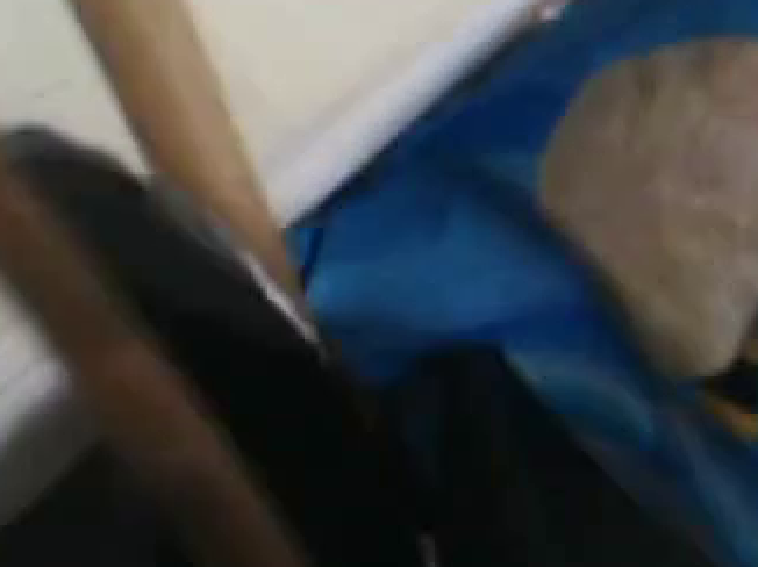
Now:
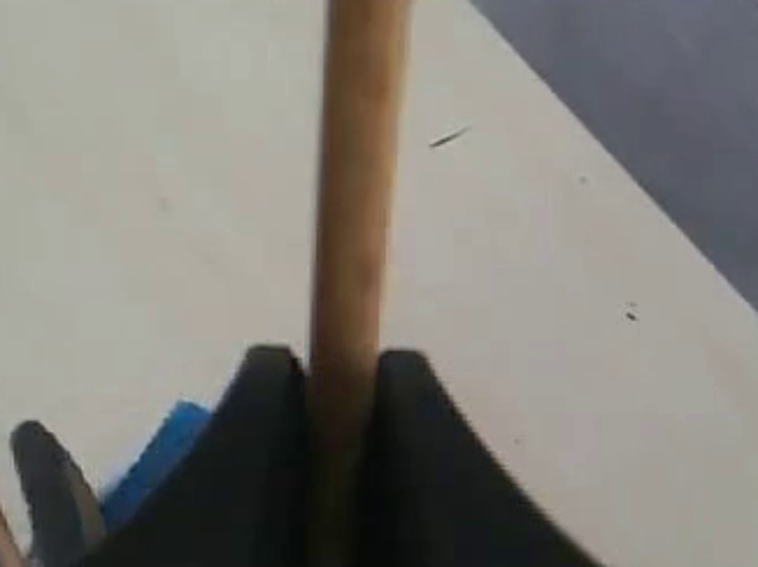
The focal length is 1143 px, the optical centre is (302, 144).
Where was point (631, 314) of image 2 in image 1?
out of view
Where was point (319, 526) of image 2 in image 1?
moved
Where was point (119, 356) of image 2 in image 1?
out of view
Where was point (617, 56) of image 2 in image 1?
out of view
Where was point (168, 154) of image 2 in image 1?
out of view
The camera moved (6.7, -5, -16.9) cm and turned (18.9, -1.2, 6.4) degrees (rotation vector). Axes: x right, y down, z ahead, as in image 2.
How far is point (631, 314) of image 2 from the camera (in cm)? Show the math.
In image 1: out of view, so can't triangulate
Estimated depth ≈ 48.9 cm
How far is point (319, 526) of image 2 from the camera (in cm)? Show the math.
In image 1: it moved, so can't triangulate
Estimated depth ≈ 10.6 cm
